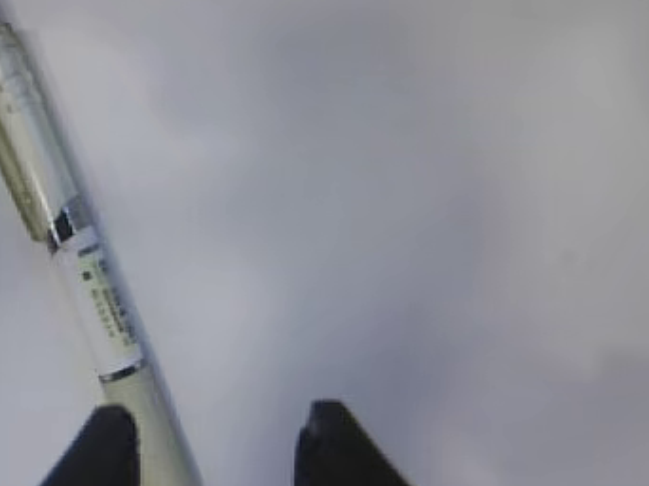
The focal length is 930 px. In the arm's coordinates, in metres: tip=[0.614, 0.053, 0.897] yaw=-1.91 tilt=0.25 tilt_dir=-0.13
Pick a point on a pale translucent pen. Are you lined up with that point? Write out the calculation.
Pale translucent pen: pixel (10, 101)
Where the gripper would land: (226, 264)
Gap right in the image ≈ -0.051 m
Gap up in the image ≈ 0.038 m
Image right, in the arm's axes = (cos(yaw), sin(yaw)) = (cos(-1.91), sin(-1.91)) = (-0.333, -0.943)
Image up, in the arm's axes = (-sin(yaw), cos(yaw)) = (0.943, -0.333)
Move = gap right × image right + gap up × image up = -0.051 × (-0.333, -0.943) + 0.038 × (0.943, -0.333) = (0.053, 0.035) m
New position = tip + move = (0.614, 0.053) + (0.053, 0.035) = (0.667, 0.088) m
Distance to move = √(0.053² + 0.035²) = 0.064 m
Lined up (within 0.02 m)? 0.064 ≥ 0.02, so no
